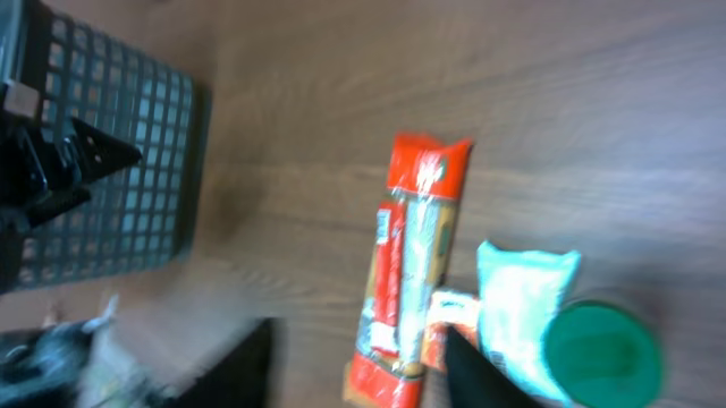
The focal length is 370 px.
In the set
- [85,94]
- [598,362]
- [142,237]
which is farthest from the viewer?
[142,237]

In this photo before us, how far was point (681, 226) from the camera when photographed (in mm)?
271

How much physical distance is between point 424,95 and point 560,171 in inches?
6.46

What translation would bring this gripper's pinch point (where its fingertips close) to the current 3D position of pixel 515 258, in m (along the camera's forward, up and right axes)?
(0.224, -0.014, 0.135)

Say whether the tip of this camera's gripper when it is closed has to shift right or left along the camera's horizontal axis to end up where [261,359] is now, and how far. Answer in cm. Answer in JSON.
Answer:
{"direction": "left", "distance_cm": 2.2}

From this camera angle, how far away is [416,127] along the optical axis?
0.41 metres

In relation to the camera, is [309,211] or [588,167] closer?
[588,167]

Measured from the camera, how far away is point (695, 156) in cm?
26.9

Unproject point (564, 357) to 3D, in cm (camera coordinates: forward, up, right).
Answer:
(23.9, -10.2, 13.4)

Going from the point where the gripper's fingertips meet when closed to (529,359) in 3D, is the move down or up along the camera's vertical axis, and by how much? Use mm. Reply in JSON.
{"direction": "down", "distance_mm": 97}

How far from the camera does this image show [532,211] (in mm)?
334

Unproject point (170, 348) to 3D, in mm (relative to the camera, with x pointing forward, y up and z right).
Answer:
(695, -278, -360)

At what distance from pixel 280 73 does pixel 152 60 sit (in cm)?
20.9

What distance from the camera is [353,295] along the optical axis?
0.45 metres

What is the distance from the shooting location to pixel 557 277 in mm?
295

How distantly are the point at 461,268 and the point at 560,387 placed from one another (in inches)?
5.71

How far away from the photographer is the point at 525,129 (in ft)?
1.12

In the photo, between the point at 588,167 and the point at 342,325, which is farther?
the point at 342,325

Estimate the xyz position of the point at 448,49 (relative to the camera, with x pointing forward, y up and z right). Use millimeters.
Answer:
(396, 166, 96)

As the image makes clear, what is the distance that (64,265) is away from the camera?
510 mm

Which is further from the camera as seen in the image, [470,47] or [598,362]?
[470,47]

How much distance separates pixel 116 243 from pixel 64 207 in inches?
6.27

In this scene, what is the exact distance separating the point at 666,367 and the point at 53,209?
0.59m

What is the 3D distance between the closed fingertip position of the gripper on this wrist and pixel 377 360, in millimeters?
319

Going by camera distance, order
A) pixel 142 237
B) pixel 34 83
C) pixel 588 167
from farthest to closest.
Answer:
1. pixel 142 237
2. pixel 34 83
3. pixel 588 167

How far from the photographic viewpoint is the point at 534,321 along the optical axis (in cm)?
30.3

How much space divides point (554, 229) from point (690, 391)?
5.62 inches
